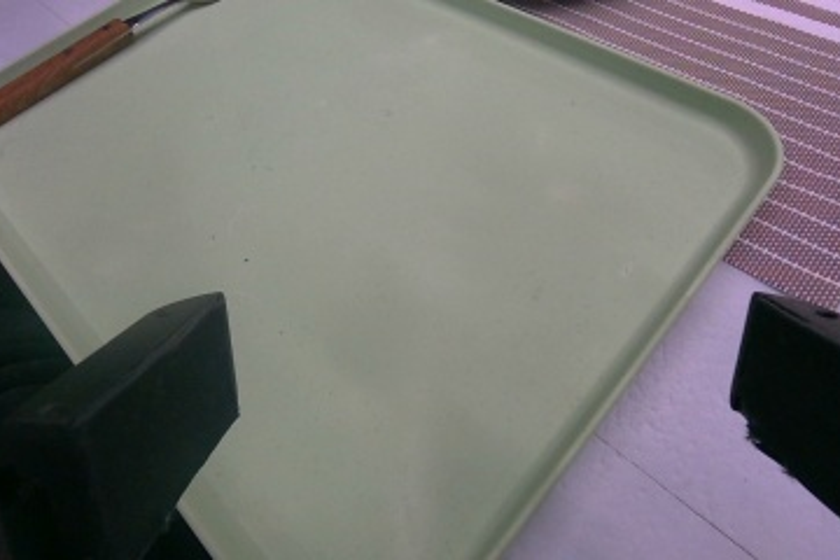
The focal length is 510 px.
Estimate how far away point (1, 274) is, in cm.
25.3
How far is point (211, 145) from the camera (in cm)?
26.4
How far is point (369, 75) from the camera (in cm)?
27.7
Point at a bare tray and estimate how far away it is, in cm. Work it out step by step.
Location: (432, 234)
Edges: (17, 280), (701, 280)
Size in the image = 701 − 17 = 684 px
True size ≈ 28.5 cm
Depth = focal length × true size / size in the image = 510 × 28.5 / 684 = 21.2 cm
